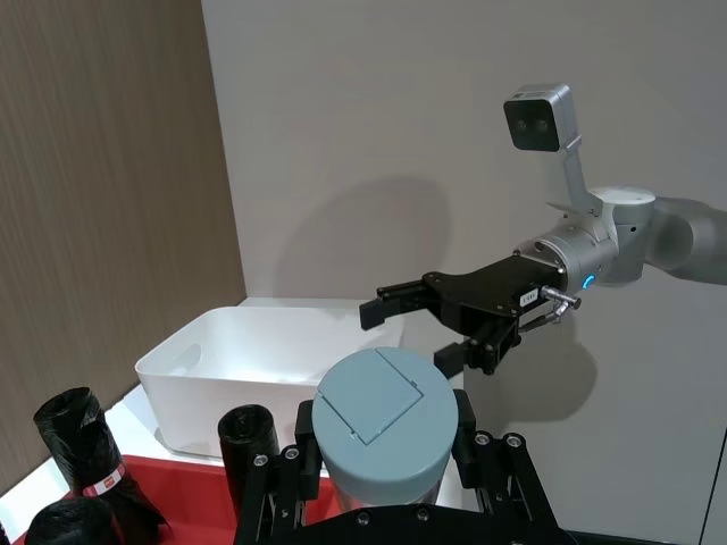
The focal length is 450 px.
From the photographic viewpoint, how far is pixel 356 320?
0.640 metres

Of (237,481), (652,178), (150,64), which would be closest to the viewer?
(237,481)

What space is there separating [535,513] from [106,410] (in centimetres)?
66.5

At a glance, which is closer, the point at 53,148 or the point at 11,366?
the point at 11,366

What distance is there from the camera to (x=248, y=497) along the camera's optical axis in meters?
0.141

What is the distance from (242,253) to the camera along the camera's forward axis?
3.304 ft

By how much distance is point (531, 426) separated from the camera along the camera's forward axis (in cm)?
102.9

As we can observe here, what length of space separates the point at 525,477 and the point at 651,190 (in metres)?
0.850

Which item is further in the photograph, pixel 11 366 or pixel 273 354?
pixel 273 354

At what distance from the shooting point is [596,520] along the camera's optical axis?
1069mm

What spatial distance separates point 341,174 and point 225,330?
404 mm

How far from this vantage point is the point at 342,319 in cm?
64.0

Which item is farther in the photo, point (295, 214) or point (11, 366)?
point (295, 214)

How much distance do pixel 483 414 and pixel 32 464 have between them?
85.3 centimetres

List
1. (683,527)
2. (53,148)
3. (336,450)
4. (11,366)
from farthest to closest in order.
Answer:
(683,527) → (53,148) → (11,366) → (336,450)

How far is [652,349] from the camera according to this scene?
919mm

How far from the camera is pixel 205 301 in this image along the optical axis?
87.2cm

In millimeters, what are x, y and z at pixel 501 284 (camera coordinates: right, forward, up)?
(99, 326, -13)

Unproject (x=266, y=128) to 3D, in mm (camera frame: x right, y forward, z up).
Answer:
(-203, 911, 281)

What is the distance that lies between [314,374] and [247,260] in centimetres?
42.8

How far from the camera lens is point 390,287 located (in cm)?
33.6

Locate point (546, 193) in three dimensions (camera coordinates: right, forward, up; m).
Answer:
(0.146, 0.361, 0.059)

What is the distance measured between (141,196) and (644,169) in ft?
2.839
